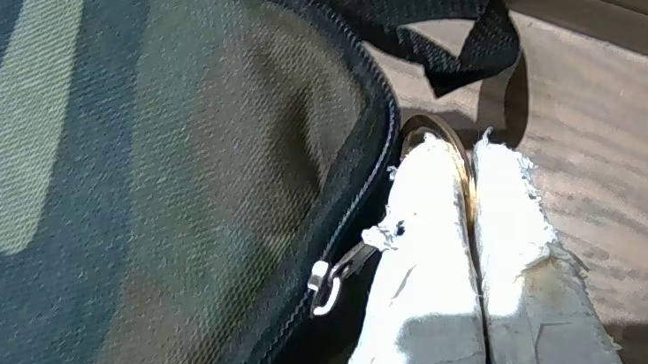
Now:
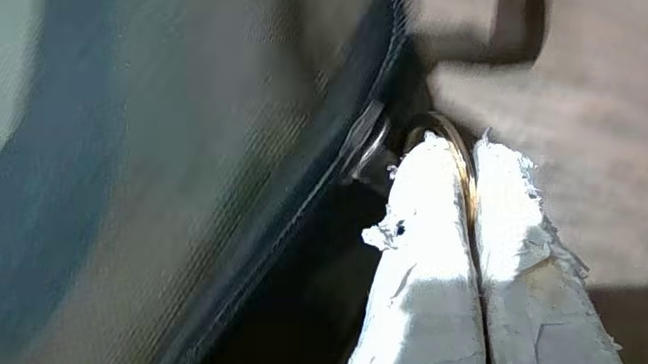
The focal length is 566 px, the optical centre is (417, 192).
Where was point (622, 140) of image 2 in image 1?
[598, 228]
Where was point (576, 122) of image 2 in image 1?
[555, 210]
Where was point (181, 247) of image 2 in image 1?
out of view
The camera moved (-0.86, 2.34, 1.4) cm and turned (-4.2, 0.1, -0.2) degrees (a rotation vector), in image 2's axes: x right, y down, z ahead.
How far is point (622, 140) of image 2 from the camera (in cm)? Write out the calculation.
In image 1: (598, 228)
Lens distortion: small
Without the rotation = (598, 228) rotated by (4.2, -0.1, 0.2) degrees = (596, 187)
Parallax in y = 187 − 140 = 47 px
Pixels from centre = 187 − 192 = -5 px
Depth = (focal length × move down − pixels from centre × move ahead) ÷ parallax = (566 × 2.34 − (-5) × 1.4) ÷ 47 = (1324.44 − (-7)) ÷ 47 = 1331.44 ÷ 47 = 28.3 cm
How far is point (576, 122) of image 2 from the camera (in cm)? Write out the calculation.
In image 1: (555, 210)
Lens distortion: small
Without the rotation = (555, 210) rotated by (4.2, -0.1, 0.2) degrees = (554, 169)
Parallax in y = 169 − 122 = 47 px
Pixels from centre = 169 − 192 = -23 px
Depth = (focal length × move down − pixels from centre × move ahead) ÷ parallax = (566 × 2.34 − (-23) × 1.4) ÷ 47 = (1324.44 − (-32.2)) ÷ 47 = 1356.64 ÷ 47 = 28.9 cm
